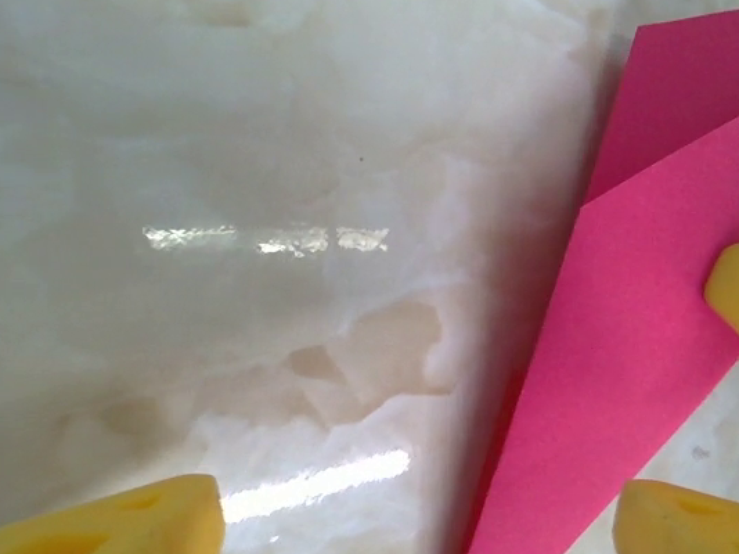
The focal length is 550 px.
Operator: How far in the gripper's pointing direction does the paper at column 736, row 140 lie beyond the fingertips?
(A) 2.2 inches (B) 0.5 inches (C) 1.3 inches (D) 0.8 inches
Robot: (A)
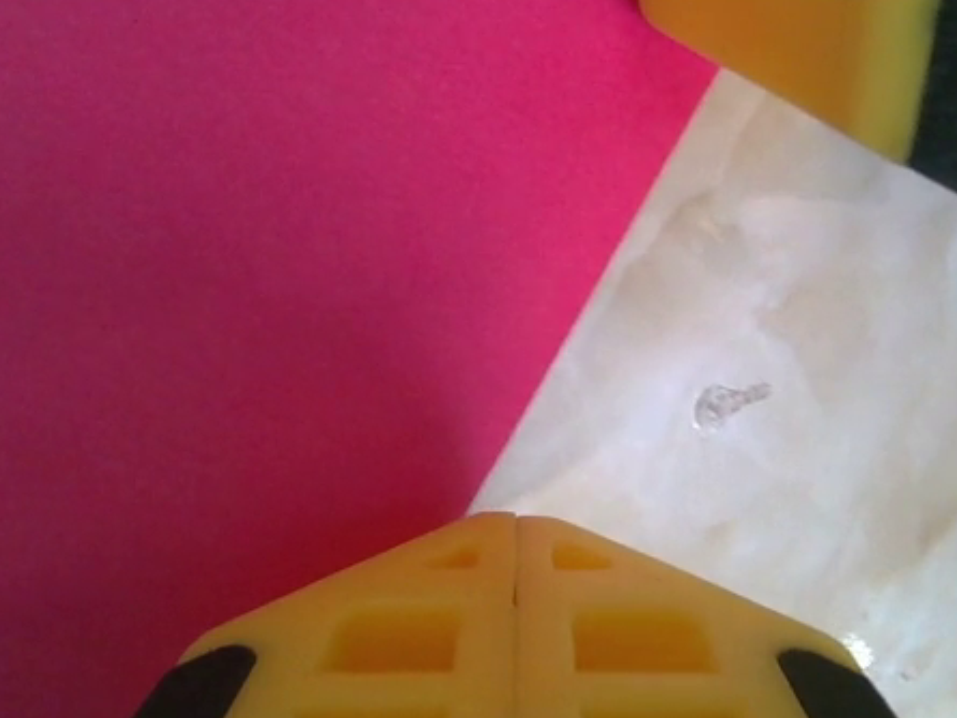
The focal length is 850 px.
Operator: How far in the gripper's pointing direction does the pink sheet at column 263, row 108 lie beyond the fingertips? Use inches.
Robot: 0.3 inches
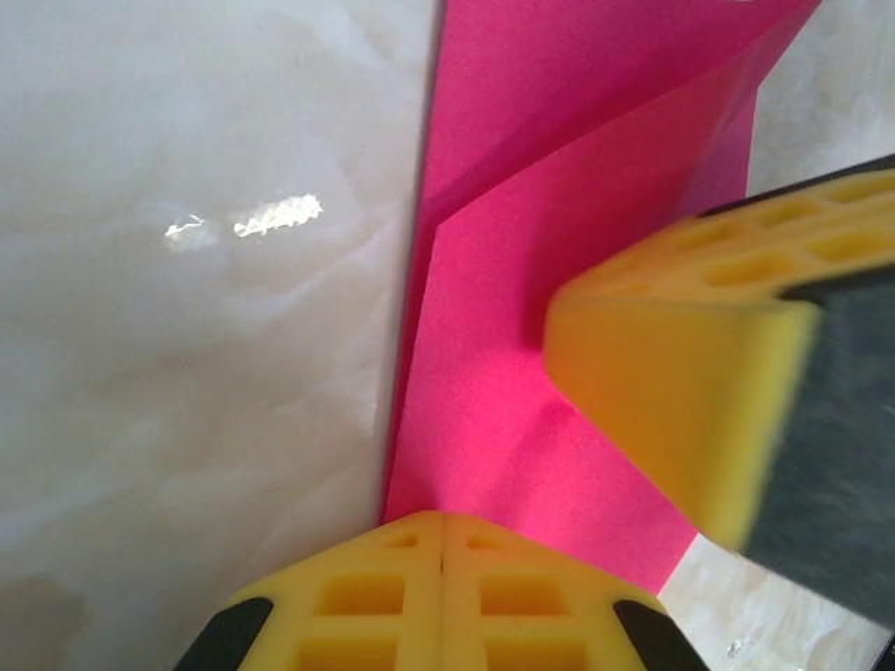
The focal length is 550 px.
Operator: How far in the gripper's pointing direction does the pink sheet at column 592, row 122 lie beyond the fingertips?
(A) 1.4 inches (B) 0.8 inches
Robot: (A)
